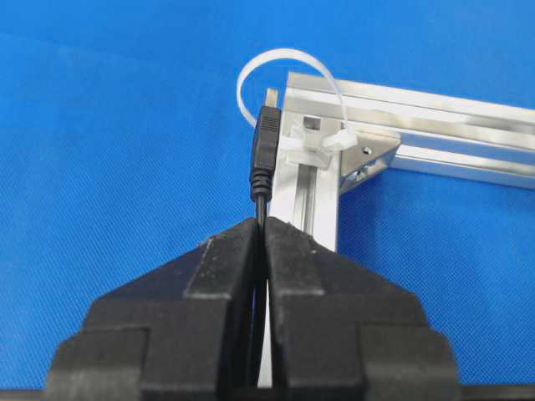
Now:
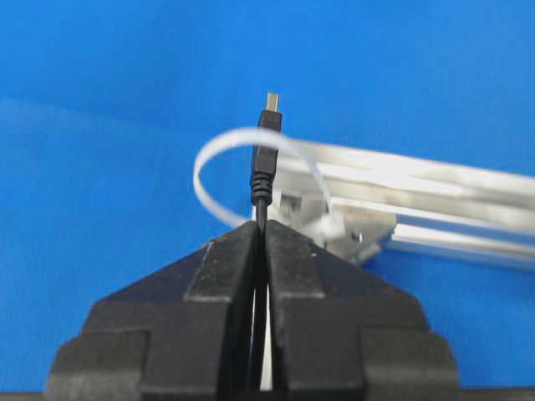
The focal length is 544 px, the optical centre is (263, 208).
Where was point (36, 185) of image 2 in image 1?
[98, 116]
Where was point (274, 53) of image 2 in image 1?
[298, 13]
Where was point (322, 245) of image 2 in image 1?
[338, 155]
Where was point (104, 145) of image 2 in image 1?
[153, 86]
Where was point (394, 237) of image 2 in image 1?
[398, 155]
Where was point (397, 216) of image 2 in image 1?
[401, 136]
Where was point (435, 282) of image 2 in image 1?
[434, 197]
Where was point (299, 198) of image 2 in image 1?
[319, 120]
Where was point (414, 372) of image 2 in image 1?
on the gripper
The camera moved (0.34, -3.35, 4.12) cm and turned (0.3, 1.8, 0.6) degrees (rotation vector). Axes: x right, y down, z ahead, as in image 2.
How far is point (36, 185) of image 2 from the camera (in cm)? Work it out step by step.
Same point in image 1: (98, 116)
Lens distortion: small
Corrected for the turn = (98, 116) rotated by (-0.3, -1.8, -0.6) degrees = (78, 120)
Disparity in y = 120 - 185 = -65 px
Pixels from centre = 120 - 208 = -88 px
Depth = (focal length * move down - pixels from centre * move ahead) / disparity = (544 * (-3.35) - (-88) * 4.12) / (-65) = (-1822.4 - (-362.56)) / (-65) = -1459.84 / (-65) = 22.5 cm
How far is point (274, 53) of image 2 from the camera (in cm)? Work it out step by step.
Same point in image 1: (298, 13)
Lens distortion: small
Corrected for the turn = (298, 13) rotated by (-0.3, -1.8, -0.6) degrees = (279, 16)
Disparity in y = 16 - 53 = -37 px
Pixels from centre = 16 - 208 = -192 px
Depth = (focal length * move down - pixels from centre * move ahead) / disparity = (544 * (-3.35) - (-192) * 4.12) / (-37) = (-1822.4 - (-791.04)) / (-37) = -1031.36 / (-37) = 27.9 cm
